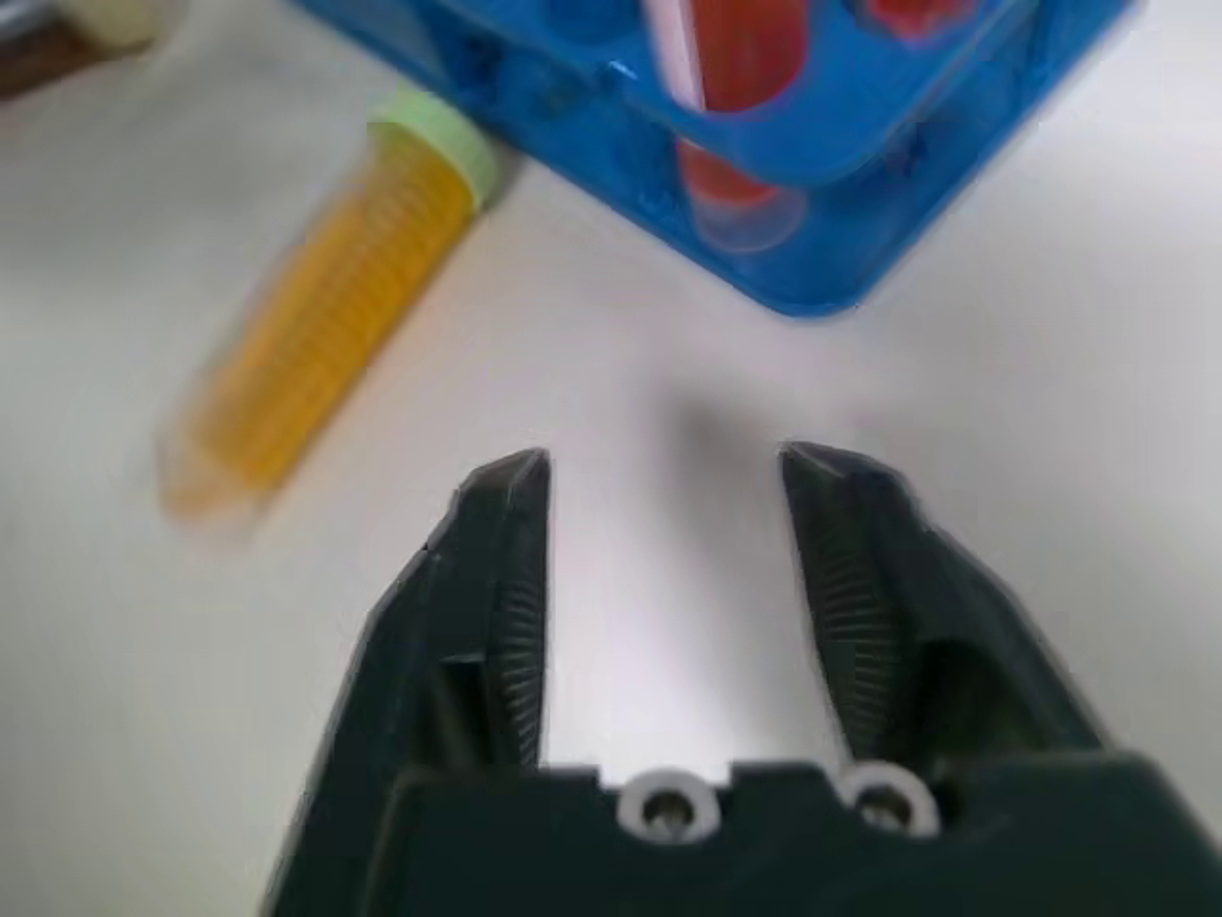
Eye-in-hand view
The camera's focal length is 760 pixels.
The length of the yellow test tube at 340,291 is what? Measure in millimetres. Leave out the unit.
123

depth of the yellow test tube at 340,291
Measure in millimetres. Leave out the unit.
185

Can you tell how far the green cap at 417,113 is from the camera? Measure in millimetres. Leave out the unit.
194

